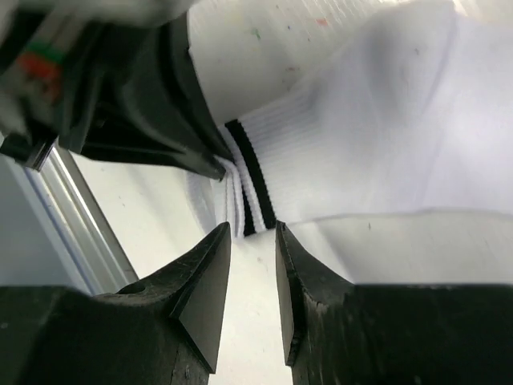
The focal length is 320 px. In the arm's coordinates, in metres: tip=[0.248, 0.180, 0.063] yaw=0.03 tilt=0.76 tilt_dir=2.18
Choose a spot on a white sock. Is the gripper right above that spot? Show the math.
White sock: at (399, 127)
Spot straight below the gripper: (294, 201)
Error right in the image: about 0.054 m
Error up in the image: about 0.046 m
Image right, in the arm's axes = (cos(yaw), sin(yaw)) = (cos(0.03), sin(0.03)) = (1.000, 0.030)
Image up, in the arm's axes = (-sin(yaw), cos(yaw)) = (-0.030, 1.000)
Move = error right * image right + error up * image up = 0.054 * (1.000, 0.030) + 0.046 * (-0.030, 1.000) = (0.053, 0.048) m
Goal = tip + move = (0.248, 0.180) + (0.053, 0.048) = (0.301, 0.228) m
Distance to move = sqrt(0.053^2 + 0.048^2) = 0.072 m
Lined up (within 0.02 m)? 0.072 >= 0.02, so no
